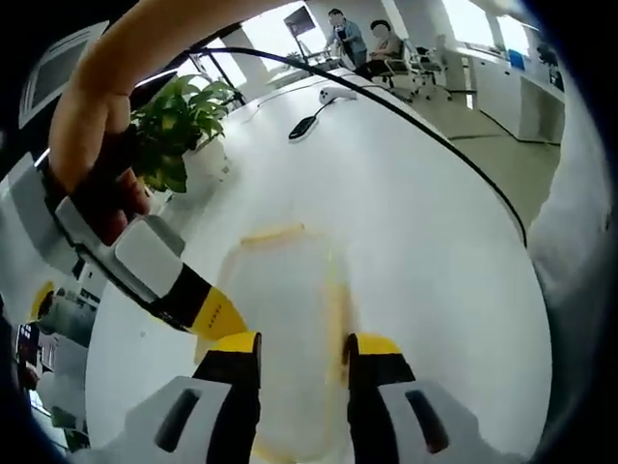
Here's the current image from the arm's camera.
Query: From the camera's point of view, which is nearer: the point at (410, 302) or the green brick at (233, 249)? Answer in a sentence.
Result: I don't see any green brick in this image.
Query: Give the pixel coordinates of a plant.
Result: (179, 126)
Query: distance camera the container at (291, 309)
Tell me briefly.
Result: Estimated at 20.9 cm.
